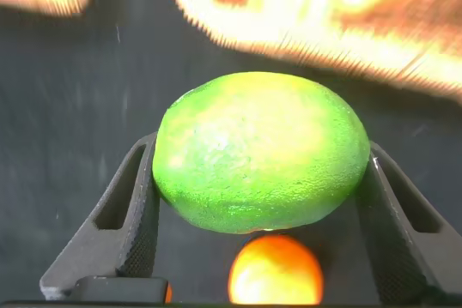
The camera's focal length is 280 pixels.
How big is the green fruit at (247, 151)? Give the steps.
Physical size ~ 7.6 cm
Endpoints: (153, 163), (366, 138)
Apparent size = sqrt((366 - 153)**2 + (163 - 138)**2) = 214 px
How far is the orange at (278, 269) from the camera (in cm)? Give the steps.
Physical size ~ 7.4 cm
Endpoints: (231, 269), (320, 269)
Apparent size = 320 - 231 = 89 px
Depth = focal length * physical size / apparent size = 280 * 7.4 / 89 = 23.3 cm
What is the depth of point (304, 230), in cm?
24.9
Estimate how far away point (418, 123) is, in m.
0.216
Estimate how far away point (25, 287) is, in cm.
30.5
